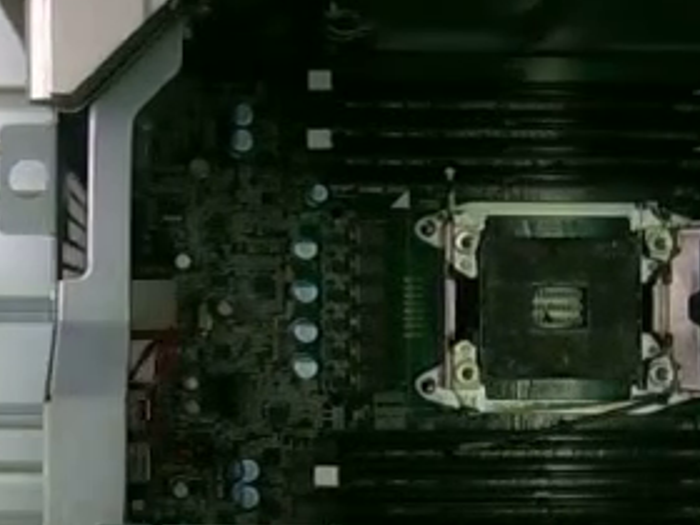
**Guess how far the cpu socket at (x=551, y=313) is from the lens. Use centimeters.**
36.9 cm

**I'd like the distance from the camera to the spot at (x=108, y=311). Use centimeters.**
21.0 cm

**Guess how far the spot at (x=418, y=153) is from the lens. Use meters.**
0.363 m

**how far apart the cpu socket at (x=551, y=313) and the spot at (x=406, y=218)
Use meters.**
0.061 m

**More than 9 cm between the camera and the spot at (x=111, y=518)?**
yep

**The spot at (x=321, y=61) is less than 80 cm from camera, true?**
yep

